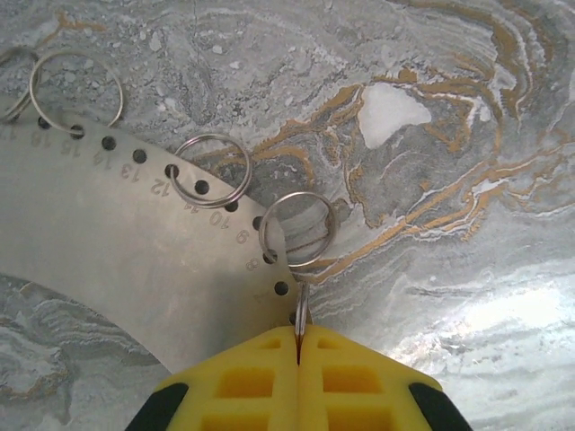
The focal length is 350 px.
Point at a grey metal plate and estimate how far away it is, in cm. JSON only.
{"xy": [96, 228], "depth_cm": 10.4}
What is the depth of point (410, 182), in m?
0.11
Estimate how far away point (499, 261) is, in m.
0.11
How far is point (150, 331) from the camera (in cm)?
10.5
